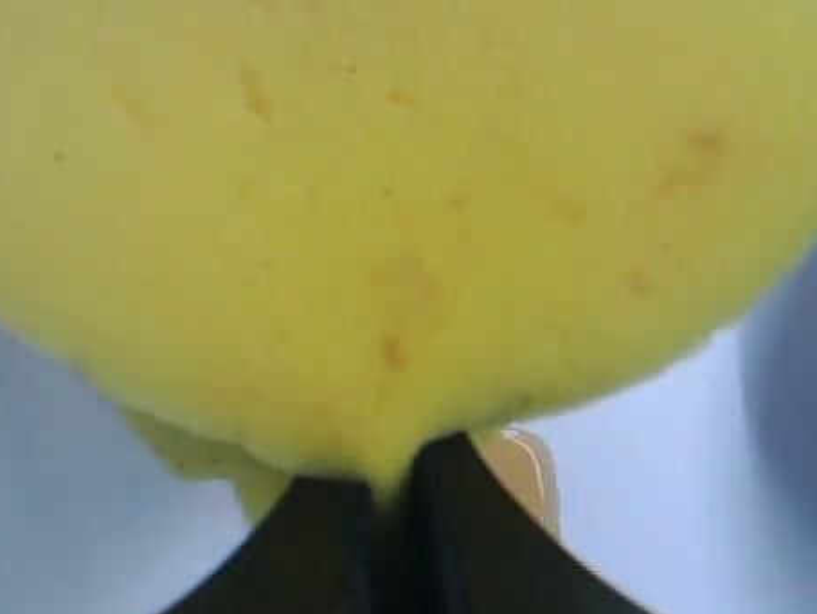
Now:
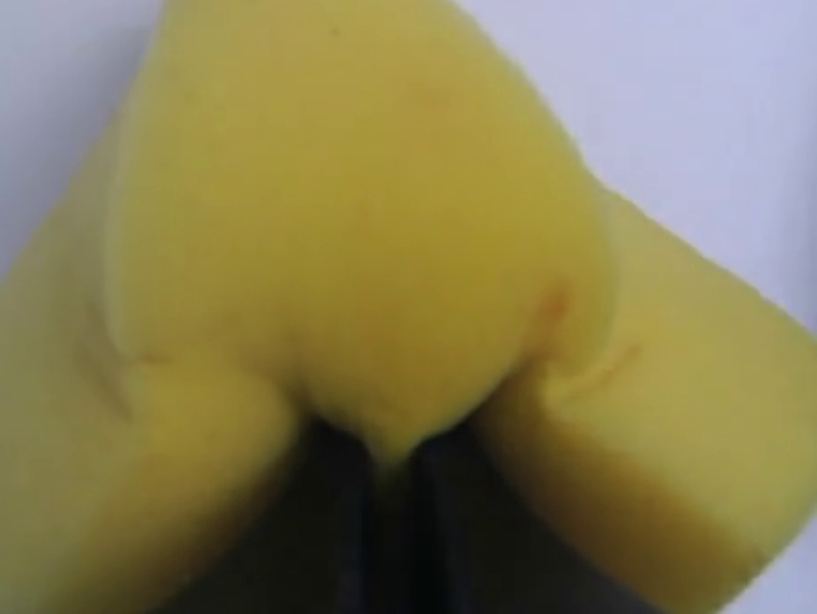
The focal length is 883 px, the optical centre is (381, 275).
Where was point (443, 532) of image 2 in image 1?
on the gripper
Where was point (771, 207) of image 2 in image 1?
[690, 415]
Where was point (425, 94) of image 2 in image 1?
hidden
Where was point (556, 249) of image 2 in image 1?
hidden
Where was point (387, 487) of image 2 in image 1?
on the gripper
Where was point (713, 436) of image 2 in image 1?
out of view
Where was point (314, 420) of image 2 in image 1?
moved
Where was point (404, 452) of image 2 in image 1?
on the gripper
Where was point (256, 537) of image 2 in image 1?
on the gripper
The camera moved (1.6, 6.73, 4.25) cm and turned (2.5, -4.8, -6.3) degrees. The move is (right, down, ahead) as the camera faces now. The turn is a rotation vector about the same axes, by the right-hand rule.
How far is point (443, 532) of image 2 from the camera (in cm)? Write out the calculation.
Match in image 1: it moves with the camera, so can't triangulate
Depth by eye ≈ 8.3 cm
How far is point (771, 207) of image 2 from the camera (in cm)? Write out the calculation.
Match in image 1: (690, 415)
Lens distortion: small
Corrected for the turn = (690, 415) rotated by (-2.5, 4.8, 6.3) degrees = (758, 499)
Parallax in y = 499 - 207 = 292 px
Pixels from centre = 499 - 275 = 224 px
Depth = (focal length × move down - pixels from centre × move ahead) / parallax = (883 × 6.73 - 224 × 4.25) / 292 = (5942.59 - 952) / 292 = 4990.59 / 292 = 17.1 cm
